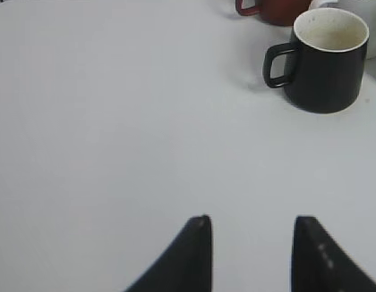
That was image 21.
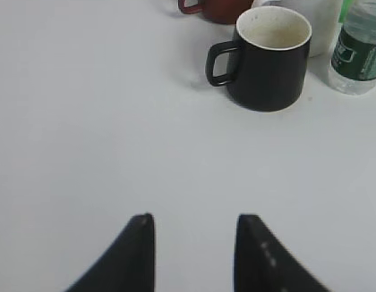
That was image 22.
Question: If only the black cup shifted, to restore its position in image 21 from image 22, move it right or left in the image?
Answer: right

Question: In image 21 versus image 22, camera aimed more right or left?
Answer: left

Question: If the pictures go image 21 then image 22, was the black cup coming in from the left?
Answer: no

